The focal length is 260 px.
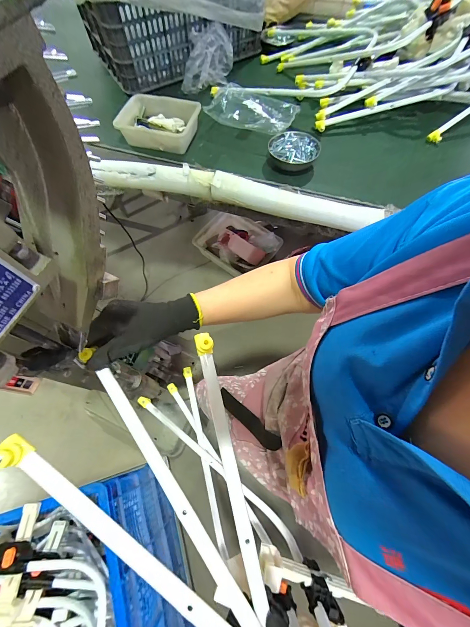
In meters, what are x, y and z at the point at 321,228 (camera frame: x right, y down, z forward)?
(0.257, -0.252, 0.785)

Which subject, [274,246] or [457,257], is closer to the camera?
[457,257]

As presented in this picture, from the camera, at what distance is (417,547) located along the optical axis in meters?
0.16

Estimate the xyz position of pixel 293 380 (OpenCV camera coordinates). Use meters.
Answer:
(0.089, 0.102, 0.401)

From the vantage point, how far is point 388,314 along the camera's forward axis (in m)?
0.21

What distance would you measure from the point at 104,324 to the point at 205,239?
60.08 inches

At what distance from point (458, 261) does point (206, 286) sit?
60.87 inches

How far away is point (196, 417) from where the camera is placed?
2.275 feet

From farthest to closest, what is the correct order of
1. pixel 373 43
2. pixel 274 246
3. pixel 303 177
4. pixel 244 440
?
pixel 274 246, pixel 373 43, pixel 303 177, pixel 244 440

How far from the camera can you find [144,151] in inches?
33.66

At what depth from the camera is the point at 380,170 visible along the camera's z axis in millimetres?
810

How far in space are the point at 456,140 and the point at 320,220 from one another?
0.56 m

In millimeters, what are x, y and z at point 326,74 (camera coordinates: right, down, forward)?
(306, -793, 876)

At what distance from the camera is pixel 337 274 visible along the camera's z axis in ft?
0.98

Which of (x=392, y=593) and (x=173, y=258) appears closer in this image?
(x=392, y=593)

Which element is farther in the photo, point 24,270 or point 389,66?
point 389,66

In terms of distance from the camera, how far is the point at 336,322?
243 millimetres

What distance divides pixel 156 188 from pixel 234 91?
424mm

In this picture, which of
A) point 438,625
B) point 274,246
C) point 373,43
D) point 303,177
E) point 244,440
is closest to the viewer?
point 438,625

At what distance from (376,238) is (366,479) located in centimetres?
21.2

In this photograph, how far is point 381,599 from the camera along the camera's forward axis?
0.572 feet

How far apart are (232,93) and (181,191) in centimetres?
38.9

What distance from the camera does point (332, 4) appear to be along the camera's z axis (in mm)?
1057
